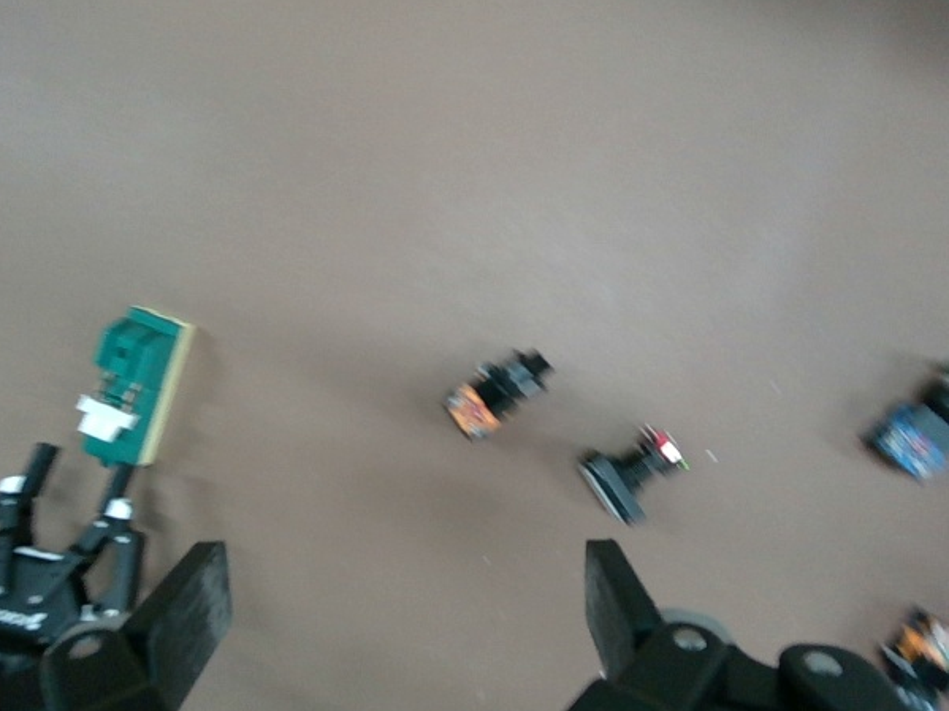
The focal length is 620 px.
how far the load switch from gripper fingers Roughly 14.4 inches.
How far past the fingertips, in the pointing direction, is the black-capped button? Close to 10.1 inches.
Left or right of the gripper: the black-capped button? Confirmed: right.
